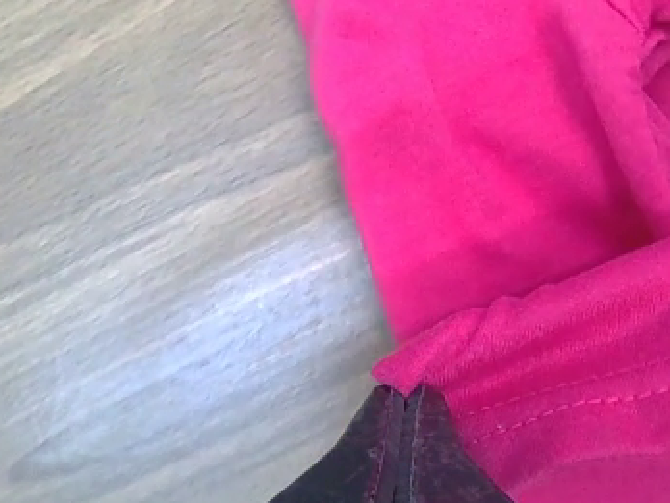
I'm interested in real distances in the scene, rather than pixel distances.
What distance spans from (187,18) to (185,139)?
1.17 inches

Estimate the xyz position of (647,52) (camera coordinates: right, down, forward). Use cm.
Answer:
(7.2, -4.6, 16.9)

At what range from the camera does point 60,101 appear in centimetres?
20.1

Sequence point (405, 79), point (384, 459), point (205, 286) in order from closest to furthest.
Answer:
point (384, 459), point (405, 79), point (205, 286)

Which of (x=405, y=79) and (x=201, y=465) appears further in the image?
(x=201, y=465)

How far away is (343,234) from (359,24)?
5.0cm

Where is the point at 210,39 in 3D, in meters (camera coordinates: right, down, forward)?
(-0.030, -0.052, 0.197)

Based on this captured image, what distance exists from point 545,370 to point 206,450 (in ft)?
0.31

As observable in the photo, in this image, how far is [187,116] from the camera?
7.78 inches

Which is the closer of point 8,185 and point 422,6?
point 422,6

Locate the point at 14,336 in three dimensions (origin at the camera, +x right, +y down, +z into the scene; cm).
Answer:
(-8.1, 2.2, 20.2)

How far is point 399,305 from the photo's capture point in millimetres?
184

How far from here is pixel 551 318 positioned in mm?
148

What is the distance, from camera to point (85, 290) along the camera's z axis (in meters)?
0.20

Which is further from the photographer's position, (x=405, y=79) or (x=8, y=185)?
(x=8, y=185)

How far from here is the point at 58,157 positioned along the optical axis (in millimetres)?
201

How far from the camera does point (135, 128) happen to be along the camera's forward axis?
0.653 feet

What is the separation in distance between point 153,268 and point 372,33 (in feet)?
0.26

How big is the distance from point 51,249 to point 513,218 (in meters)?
0.12

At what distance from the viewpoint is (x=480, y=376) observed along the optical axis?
5.88 inches

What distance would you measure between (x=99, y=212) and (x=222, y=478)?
74 mm

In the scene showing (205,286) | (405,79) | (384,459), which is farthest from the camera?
(205,286)

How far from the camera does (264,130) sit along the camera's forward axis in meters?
0.20
